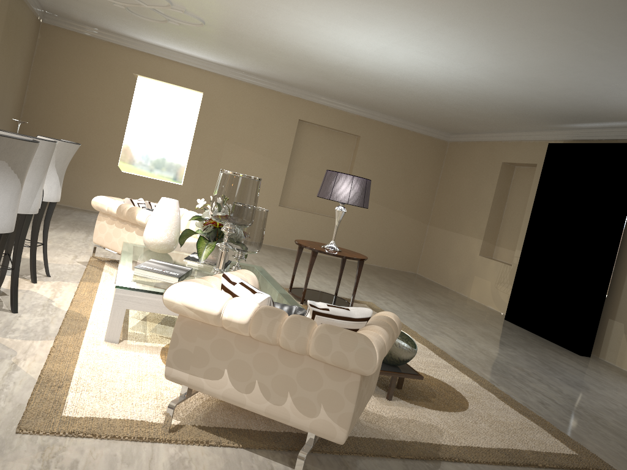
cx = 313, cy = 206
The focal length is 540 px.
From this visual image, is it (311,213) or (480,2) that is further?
(311,213)

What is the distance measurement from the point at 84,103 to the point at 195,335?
6.03 m

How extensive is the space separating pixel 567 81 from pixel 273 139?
14.5 feet

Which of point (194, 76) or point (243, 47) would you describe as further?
point (194, 76)

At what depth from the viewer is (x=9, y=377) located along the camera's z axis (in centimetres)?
216

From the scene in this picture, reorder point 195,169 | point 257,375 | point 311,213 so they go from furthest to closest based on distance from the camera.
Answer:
point 311,213
point 195,169
point 257,375

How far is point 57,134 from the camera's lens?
712 centimetres

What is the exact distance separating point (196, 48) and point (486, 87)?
3.59 metres

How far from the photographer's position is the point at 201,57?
736cm

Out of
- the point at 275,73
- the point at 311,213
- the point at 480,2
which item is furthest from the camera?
the point at 311,213

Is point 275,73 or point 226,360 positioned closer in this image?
point 226,360

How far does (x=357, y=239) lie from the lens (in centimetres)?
860

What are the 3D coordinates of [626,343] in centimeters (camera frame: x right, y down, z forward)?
(299, 132, 518)

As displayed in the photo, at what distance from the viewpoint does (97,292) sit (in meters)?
3.55

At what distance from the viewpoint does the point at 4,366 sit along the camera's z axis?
2.25 metres

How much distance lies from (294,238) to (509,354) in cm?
418

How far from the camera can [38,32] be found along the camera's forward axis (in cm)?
693

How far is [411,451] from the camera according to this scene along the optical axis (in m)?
2.31

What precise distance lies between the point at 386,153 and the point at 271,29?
3.88 metres

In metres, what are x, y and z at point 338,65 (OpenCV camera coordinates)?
(0.28, -1.54, 5.95)

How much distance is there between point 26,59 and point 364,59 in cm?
417

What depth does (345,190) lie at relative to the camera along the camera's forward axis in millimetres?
4635

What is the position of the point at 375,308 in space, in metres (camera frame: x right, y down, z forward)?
(0.60, 0.99, 5.20)
